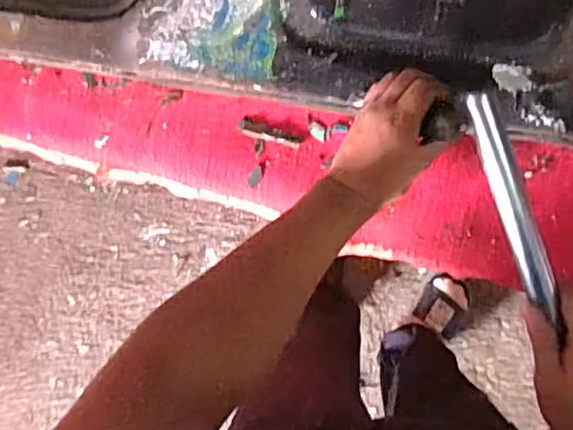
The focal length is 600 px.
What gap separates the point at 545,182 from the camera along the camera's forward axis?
1.965ft

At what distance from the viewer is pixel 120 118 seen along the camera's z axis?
0.698 meters

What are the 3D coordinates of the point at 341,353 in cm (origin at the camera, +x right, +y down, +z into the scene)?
(11.4, 26.1, 121.1)

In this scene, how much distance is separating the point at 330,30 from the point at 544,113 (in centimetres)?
22.1

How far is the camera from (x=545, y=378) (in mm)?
480

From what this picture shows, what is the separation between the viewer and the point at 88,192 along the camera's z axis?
56.35 inches

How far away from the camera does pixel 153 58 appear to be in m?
0.617

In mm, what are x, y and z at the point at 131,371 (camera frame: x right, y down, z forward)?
(-87, 86, 370)

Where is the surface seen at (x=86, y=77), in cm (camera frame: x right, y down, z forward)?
(-22.7, -16.2, 69.6)

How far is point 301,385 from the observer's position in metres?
1.176

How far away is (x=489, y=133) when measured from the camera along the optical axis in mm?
448

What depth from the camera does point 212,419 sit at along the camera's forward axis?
1.262 feet

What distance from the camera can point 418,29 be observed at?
0.564 metres
